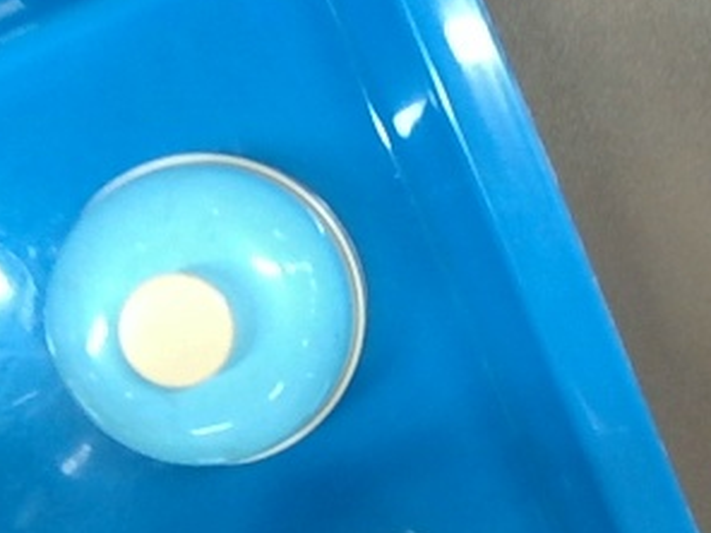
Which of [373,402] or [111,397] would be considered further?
[373,402]

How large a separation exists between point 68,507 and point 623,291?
132mm

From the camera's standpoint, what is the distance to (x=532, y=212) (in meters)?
0.169

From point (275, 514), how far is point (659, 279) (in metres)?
0.100

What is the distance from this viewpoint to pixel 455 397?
0.204m

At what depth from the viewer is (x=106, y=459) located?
20.7 cm

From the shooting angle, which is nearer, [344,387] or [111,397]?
[111,397]

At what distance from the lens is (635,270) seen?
0.657ft

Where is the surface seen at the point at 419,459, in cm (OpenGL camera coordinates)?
(1.4, -4.3, -20.5)

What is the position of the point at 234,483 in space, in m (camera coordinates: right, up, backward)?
(-0.027, -0.049, -0.207)

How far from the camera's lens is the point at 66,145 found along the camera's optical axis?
20.2 cm

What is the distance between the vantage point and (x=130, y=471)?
0.207 m

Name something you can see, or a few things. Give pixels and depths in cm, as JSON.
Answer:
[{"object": "tray", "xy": [556, 325], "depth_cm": 17.1}]

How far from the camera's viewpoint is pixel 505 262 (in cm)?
17.2

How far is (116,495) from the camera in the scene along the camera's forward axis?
20.8 cm

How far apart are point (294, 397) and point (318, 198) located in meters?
0.044
